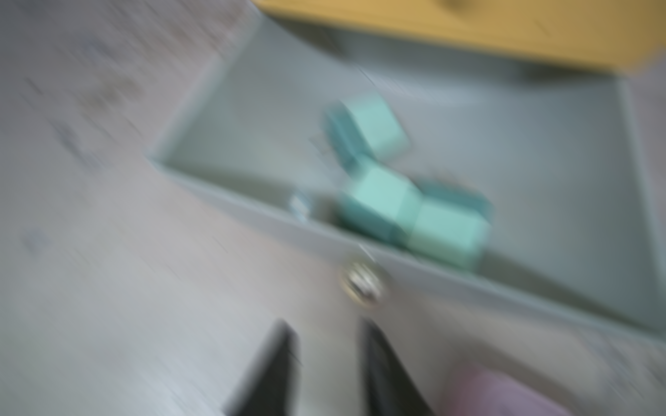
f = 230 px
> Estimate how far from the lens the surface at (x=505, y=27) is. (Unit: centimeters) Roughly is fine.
approximately 12cm
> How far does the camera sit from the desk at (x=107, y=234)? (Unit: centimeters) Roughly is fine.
approximately 19cm
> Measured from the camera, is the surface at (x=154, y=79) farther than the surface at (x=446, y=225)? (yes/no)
yes
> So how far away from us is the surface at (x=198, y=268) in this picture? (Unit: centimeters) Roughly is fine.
approximately 18cm
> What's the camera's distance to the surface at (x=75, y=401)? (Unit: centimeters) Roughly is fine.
approximately 15cm
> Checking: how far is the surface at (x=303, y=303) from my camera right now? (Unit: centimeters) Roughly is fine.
approximately 17cm
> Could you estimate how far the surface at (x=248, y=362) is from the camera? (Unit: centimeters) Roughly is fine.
approximately 16cm
